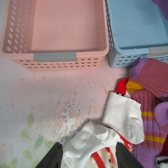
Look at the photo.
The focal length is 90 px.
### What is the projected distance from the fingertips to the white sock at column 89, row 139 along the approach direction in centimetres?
About 6.9 centimeters.

